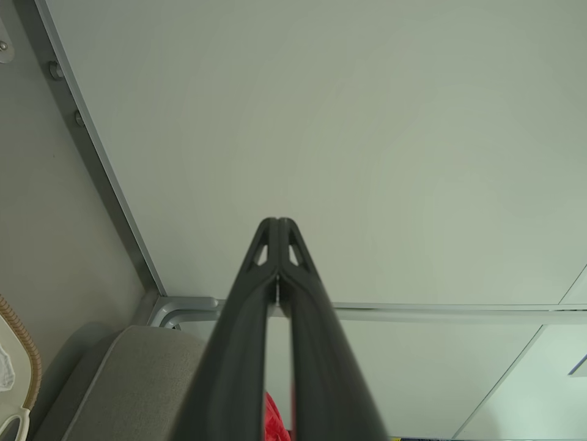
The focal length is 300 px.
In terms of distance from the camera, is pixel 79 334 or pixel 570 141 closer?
pixel 570 141

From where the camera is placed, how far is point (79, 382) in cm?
53.9

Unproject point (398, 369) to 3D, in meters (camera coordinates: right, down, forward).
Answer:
(0.351, 0.496, 1.026)

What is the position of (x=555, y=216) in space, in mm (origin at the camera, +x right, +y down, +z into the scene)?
(537, -8, 629)

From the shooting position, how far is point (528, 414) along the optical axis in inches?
45.24

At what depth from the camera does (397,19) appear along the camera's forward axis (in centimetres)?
44.5

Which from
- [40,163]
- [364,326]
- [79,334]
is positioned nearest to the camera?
[40,163]

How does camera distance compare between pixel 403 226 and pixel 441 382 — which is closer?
pixel 403 226

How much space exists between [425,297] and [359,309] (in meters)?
0.180

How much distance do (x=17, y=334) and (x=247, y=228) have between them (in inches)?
18.41

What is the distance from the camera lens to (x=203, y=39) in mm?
473

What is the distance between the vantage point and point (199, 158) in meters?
0.612

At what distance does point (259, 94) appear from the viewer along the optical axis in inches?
20.79

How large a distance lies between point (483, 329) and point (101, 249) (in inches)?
41.42

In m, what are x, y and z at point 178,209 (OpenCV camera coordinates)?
(-0.274, -0.028, 0.696)

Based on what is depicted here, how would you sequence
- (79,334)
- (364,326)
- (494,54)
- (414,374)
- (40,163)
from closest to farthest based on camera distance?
(494,54), (40,163), (79,334), (364,326), (414,374)

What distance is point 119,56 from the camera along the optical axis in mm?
489

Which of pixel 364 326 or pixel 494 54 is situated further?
pixel 364 326

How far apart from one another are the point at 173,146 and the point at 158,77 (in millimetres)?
135

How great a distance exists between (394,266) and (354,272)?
101 millimetres

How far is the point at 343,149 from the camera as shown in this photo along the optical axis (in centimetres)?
58.6

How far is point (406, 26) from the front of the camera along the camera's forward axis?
1.471ft

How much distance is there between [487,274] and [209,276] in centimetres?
71.4
